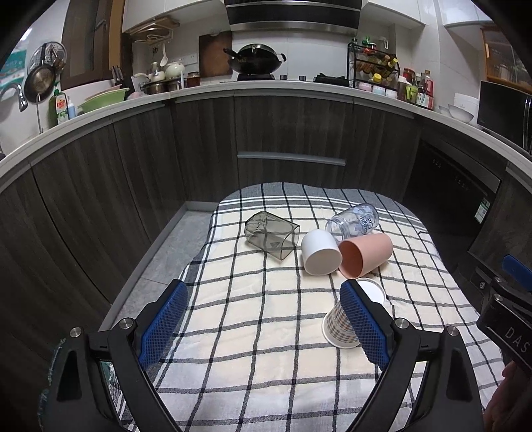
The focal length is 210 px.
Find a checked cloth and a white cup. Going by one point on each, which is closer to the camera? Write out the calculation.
Checked cloth: pixel (248, 360), depth ≈ 23.6 cm
White cup: pixel (322, 257), depth ≈ 33.3 cm
Compare the depths: 23.6 < 33.3
Closer: checked cloth
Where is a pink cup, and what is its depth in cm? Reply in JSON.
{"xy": [364, 252], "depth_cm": 31.3}
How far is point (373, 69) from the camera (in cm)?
94.6
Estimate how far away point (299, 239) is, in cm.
43.8
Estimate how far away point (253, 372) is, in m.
0.221
